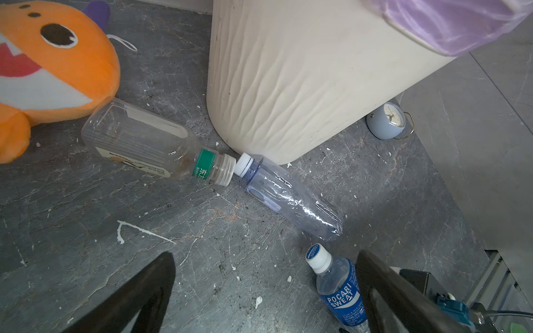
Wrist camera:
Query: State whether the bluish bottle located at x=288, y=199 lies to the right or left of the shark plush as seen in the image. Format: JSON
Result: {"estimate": "right"}
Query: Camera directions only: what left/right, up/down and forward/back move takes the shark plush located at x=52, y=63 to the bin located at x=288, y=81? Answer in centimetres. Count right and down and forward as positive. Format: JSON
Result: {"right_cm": 21, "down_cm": 2, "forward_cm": -1}
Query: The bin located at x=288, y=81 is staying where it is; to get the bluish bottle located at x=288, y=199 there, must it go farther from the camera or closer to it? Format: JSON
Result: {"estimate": "closer"}
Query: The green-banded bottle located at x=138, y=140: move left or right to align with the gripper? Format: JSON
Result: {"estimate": "right"}
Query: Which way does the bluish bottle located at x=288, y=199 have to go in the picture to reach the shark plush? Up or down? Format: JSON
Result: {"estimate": "up"}
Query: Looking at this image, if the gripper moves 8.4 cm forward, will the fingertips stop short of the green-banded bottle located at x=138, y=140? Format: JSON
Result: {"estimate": true}
